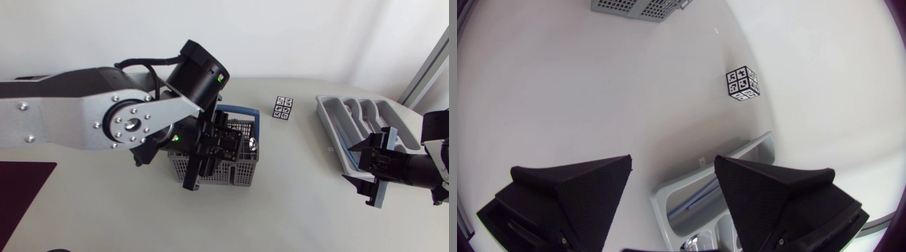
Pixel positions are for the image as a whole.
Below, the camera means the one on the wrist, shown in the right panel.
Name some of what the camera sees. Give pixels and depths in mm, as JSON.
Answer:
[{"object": "tray", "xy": [692, 189], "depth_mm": 238}, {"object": "cube", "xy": [743, 83], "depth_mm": 336}]

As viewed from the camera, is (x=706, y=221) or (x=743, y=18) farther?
(x=743, y=18)

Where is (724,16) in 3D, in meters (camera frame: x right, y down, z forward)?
(0.185, -0.384, 0.498)

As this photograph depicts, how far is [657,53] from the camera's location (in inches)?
9.90

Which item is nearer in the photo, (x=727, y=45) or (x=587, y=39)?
(x=587, y=39)

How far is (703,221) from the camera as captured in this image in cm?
19.5

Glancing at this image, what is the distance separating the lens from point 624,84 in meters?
0.20

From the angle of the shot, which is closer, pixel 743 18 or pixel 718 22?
pixel 718 22

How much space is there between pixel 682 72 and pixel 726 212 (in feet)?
0.83

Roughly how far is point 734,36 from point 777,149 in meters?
0.51

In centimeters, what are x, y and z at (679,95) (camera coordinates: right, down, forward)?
(0.6, -3.6, 26.2)

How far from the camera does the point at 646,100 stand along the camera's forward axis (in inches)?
8.71

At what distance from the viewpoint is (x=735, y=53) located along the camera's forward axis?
0.46m

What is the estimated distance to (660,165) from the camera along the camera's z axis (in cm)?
21.4

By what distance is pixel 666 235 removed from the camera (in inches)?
6.27

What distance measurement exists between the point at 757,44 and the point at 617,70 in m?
0.63

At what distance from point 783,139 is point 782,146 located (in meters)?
0.03

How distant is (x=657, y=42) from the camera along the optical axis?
257mm
